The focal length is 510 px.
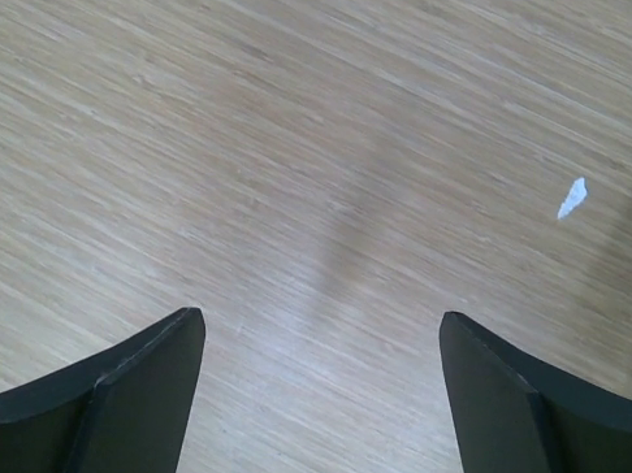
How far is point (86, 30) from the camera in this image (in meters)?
0.36

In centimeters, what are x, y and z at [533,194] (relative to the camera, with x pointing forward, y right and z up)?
(32.4, 14.0, 2.7)

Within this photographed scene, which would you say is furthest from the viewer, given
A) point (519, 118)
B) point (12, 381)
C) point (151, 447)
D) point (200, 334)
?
point (12, 381)

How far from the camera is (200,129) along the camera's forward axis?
349 mm

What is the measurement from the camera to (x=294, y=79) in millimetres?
342

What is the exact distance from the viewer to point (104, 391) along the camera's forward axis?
8.6cm

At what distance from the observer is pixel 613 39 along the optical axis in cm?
32.1

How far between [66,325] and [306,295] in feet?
0.56

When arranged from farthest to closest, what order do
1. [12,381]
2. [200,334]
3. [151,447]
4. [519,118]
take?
[12,381] > [519,118] > [200,334] > [151,447]

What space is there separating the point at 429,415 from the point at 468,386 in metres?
0.23

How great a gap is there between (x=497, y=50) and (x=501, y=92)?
0.091 ft

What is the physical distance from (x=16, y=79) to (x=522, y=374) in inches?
15.43

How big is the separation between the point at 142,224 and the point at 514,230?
248mm

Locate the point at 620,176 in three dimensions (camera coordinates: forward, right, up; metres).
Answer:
(0.319, 0.194, 0.038)

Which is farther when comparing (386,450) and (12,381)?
(12,381)

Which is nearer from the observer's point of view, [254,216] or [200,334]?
[200,334]

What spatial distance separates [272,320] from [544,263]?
0.18m

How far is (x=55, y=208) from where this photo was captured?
360 mm

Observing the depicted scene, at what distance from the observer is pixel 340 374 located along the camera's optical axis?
0.34 m

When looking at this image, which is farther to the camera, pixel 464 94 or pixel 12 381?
pixel 12 381

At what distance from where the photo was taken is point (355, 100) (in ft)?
1.11

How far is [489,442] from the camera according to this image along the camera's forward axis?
103mm

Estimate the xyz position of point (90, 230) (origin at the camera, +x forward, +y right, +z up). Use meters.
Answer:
(0.357, -0.157, 0.004)
